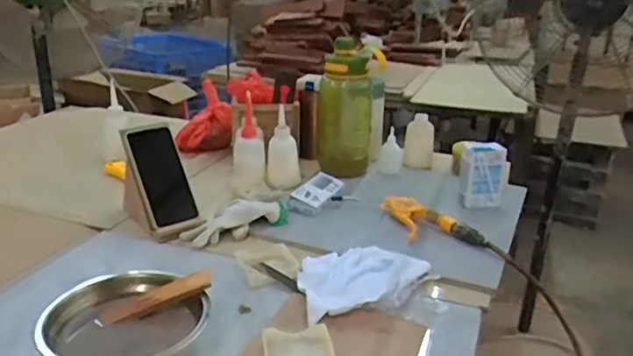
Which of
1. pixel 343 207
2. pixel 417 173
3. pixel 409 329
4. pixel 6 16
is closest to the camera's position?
pixel 409 329

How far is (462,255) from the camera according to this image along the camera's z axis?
899 mm

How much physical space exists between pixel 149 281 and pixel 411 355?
31.8 centimetres

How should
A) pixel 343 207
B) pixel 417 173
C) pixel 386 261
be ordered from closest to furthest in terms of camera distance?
pixel 386 261, pixel 343 207, pixel 417 173

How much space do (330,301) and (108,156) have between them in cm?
71.4

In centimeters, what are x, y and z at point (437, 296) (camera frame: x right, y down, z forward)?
(16.4, 16.2, 77.5)

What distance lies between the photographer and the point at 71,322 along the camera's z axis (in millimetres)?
616

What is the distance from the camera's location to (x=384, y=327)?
69.7 centimetres

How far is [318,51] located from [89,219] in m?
1.542

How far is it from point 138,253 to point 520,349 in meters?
0.934

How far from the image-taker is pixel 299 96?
125.4cm

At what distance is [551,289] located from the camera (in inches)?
90.14

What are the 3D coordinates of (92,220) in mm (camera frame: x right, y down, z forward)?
(-394, 75, 1001)

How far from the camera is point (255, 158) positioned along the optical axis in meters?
1.117

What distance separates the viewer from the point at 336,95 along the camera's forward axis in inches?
44.37

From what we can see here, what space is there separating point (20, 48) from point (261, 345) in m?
1.917

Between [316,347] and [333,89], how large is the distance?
2.017ft

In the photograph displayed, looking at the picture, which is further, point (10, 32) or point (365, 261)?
point (10, 32)

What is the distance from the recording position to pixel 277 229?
0.948m

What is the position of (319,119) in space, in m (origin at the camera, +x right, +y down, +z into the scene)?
(0.007, -0.124, 1.213)

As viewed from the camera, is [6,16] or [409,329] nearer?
[409,329]

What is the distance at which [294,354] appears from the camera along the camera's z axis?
0.625 metres
